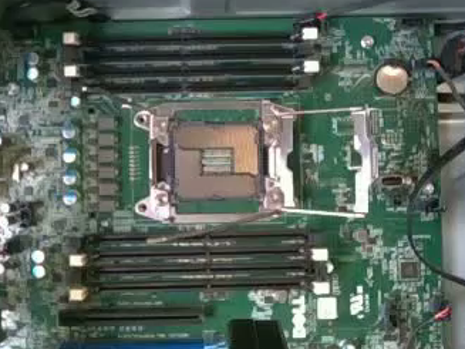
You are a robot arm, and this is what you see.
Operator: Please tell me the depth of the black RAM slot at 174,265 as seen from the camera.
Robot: 14.0 inches
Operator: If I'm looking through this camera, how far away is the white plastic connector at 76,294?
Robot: 13.3 inches
